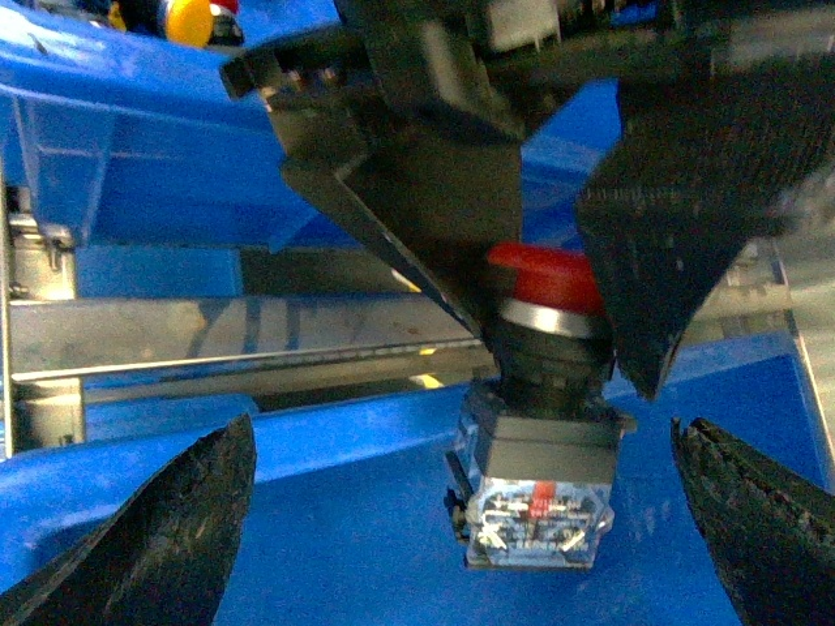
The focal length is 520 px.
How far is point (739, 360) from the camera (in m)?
0.317
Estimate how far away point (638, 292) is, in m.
0.093
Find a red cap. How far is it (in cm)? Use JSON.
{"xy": [555, 279], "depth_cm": 11.4}
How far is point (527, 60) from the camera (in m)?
0.081
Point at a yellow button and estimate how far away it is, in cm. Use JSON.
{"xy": [189, 22], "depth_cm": 28.8}
